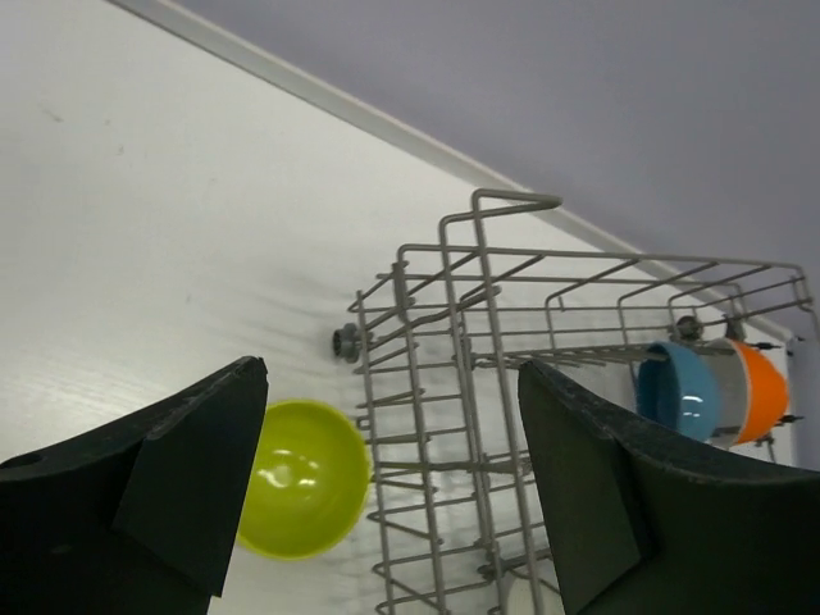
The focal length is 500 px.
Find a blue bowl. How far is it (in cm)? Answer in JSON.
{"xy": [679, 391], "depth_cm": 43.6}
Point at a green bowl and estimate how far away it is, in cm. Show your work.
Position in the image: (305, 496)
Endpoints: (292, 559), (327, 405)
Apparent span = √((327 - 292)² + (559 - 405)²) = 158 px
Actual span ≈ 10.9 cm
Distance = focal length × actual span / apparent span = 500 × 10.9 / 158 = 34.5 cm
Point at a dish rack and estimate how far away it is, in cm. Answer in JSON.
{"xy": [437, 340], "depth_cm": 48.4}
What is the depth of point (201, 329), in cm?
41.2
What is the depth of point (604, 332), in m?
0.594
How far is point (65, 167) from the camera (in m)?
0.397
